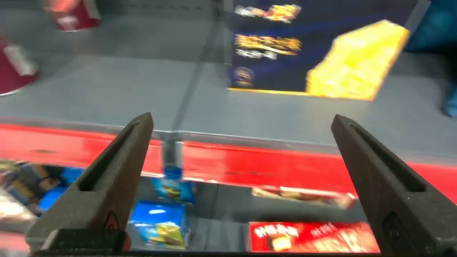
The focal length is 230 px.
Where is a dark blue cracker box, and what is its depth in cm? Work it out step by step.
Pixel: (175, 189)
Endpoints: (152, 181), (195, 187)
Span in the image = √((195 − 152)² + (187 − 181)²) = 43 px
Actual span ≈ 10.8 cm
Depth = focal length × actual span / span in the image = 230 × 10.8 / 43 = 57.8 cm
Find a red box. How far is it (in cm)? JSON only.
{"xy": [275, 236], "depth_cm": 45.8}
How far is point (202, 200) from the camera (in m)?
0.625
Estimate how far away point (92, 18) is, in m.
0.403
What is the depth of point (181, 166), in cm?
23.4
